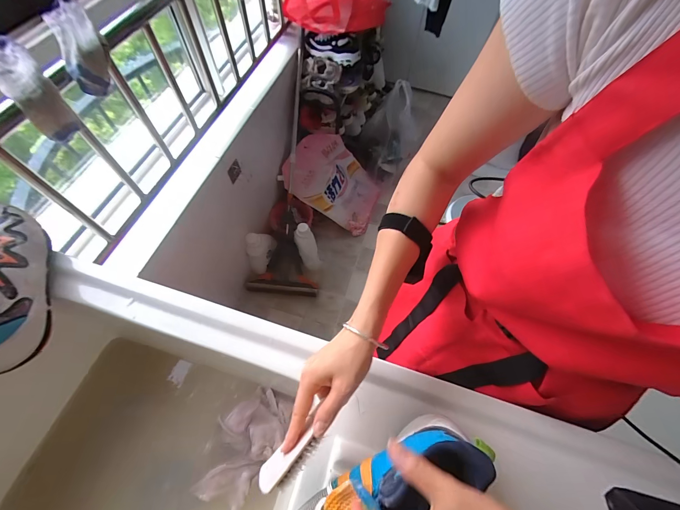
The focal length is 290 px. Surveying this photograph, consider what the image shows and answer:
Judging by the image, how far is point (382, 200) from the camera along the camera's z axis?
171.0cm

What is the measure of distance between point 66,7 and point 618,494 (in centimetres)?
103.6

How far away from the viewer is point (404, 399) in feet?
1.270

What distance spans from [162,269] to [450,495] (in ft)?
4.170

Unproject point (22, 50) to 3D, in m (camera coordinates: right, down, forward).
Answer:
(-0.523, -0.337, 0.482)

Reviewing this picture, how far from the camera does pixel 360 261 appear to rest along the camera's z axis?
1.591m

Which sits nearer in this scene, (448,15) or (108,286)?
(108,286)

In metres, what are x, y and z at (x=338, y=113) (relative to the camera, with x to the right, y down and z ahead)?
(-0.006, -0.644, 1.332)

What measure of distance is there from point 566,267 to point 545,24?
15.7 centimetres

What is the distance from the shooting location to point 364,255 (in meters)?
1.610

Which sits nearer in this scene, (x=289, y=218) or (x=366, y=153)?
(x=289, y=218)

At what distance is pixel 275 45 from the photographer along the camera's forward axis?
106.0 centimetres

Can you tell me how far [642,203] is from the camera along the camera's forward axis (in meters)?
0.188

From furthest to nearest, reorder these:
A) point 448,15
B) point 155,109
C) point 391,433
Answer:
point 448,15 > point 155,109 > point 391,433

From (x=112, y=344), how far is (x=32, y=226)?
226mm

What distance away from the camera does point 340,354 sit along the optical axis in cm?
30.3

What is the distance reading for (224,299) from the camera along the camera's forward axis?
1.401m

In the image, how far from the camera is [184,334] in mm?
417

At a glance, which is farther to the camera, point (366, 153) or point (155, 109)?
point (366, 153)

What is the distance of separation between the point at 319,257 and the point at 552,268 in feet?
4.438

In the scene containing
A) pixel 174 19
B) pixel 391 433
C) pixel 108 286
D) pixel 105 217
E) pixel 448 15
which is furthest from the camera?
pixel 448 15

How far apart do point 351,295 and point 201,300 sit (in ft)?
3.654

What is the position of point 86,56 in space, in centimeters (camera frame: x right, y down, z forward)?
(-46.3, -36.3, 53.3)
